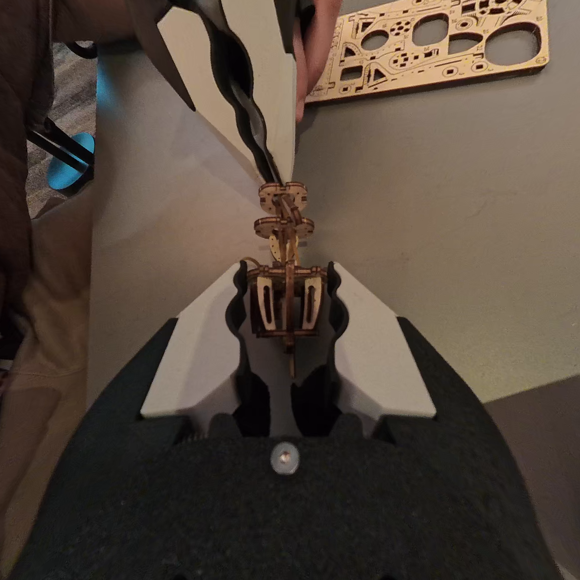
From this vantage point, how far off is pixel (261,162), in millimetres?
The camera is 148 mm from pixel (261,162).
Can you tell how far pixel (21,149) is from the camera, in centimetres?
Estimated at 29.6 cm.
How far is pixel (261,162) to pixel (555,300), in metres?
About 0.176 m.
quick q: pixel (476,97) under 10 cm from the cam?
no
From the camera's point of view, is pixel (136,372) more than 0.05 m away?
yes
